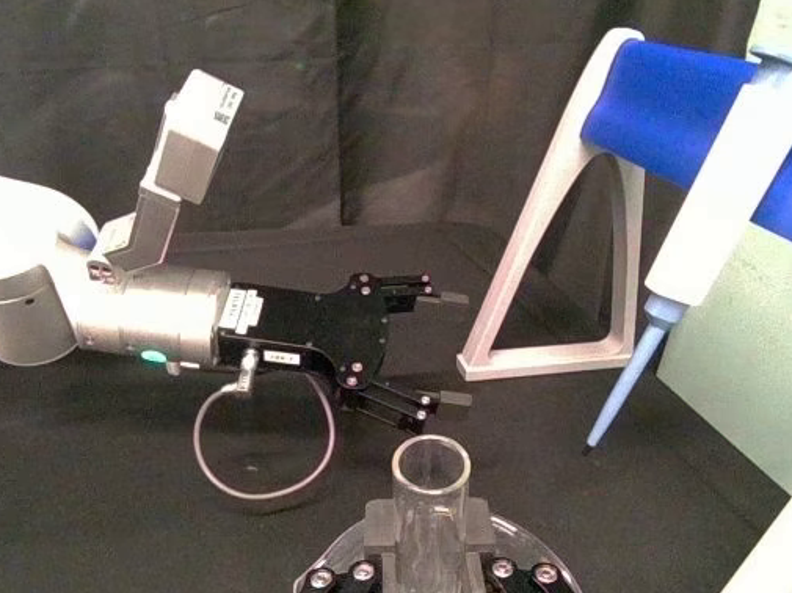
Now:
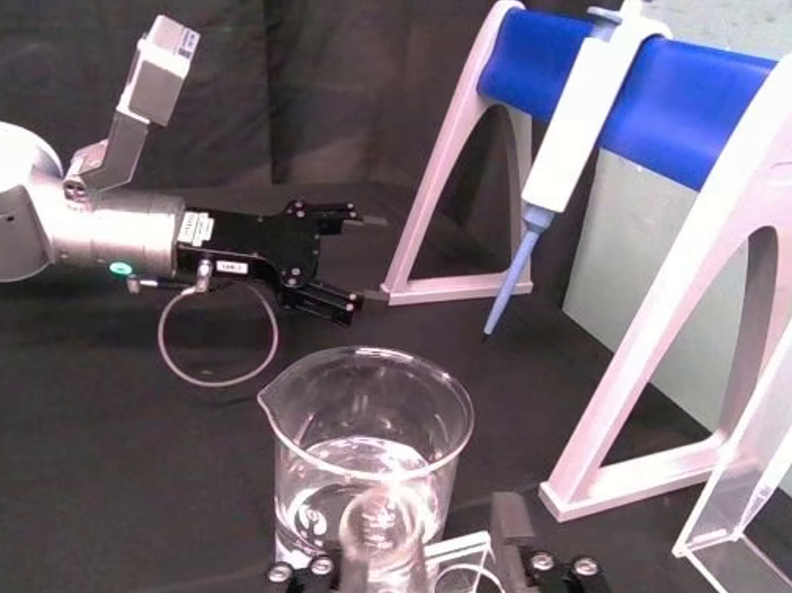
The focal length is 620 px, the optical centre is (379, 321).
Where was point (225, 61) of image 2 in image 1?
[293, 96]
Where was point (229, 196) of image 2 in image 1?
[293, 242]
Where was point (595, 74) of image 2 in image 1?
[757, 133]
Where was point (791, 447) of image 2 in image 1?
out of view
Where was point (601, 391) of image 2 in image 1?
[757, 561]
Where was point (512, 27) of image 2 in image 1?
[628, 62]
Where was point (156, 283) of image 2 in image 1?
[197, 365]
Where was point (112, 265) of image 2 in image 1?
[143, 353]
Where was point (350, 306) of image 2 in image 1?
[422, 413]
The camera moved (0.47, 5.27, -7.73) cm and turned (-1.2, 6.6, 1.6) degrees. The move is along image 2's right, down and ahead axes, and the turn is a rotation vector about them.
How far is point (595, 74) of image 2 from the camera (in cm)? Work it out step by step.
In image 1: (757, 133)
Lens distortion: small
Without the rotation = (757, 133) rotated by (1.2, -6.6, -1.6) degrees = (662, 121)
Shift in x = 662 - 595 = 67 px
Pixels from centre = 662 - 379 = 283 px
Depth = (focal length * move right - pixels from centre * move ahead) / shift = (620 * 0.47 - 283 * (-7.73)) / 67 = (291.4 - (-2187.59)) / 67 = 2478.99 / 67 = 37.0 cm
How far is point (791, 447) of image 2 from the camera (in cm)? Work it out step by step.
In image 1: out of view, so can't triangulate
Depth by eye: about 31.9 cm
